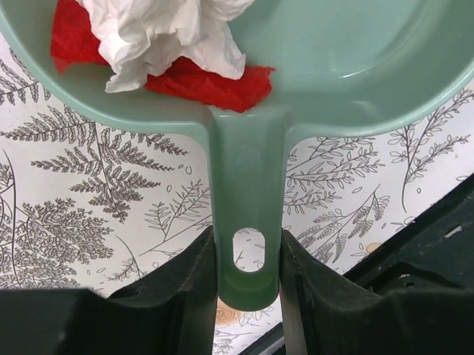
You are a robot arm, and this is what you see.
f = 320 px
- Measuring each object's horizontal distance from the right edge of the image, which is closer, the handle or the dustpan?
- The dustpan
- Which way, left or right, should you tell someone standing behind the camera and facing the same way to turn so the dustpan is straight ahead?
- Right
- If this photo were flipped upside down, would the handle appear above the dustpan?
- Yes
